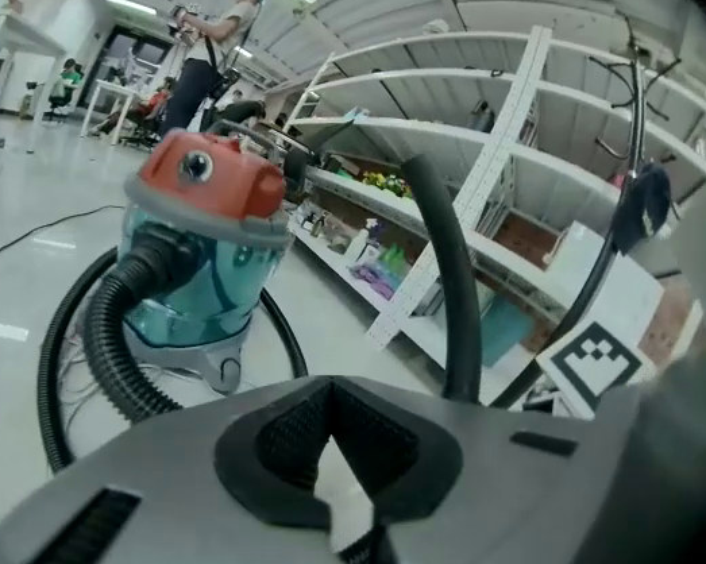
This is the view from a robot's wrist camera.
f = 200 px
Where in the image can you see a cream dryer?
cream dryer not found
